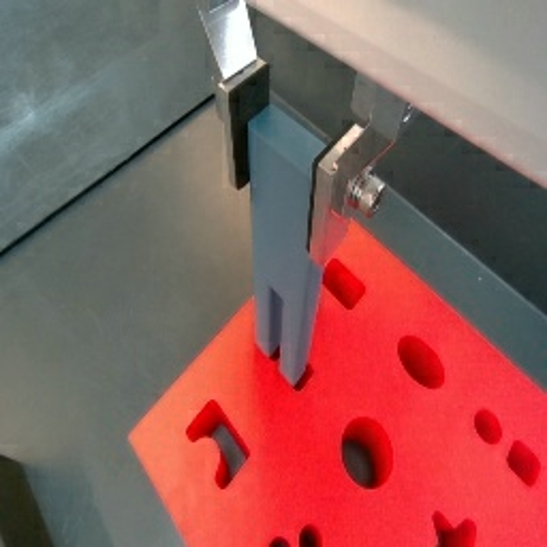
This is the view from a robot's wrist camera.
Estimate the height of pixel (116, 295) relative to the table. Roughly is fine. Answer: 0.00 metres.
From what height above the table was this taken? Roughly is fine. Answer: 0.28 metres.
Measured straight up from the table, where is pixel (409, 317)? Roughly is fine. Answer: 0.05 metres.
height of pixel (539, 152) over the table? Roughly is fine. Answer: 0.24 metres.
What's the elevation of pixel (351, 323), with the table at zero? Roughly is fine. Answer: 0.05 metres.
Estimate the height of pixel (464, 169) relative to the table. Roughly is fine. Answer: 0.06 metres.
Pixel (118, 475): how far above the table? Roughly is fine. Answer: 0.00 metres.
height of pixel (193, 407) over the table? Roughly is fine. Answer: 0.05 metres.
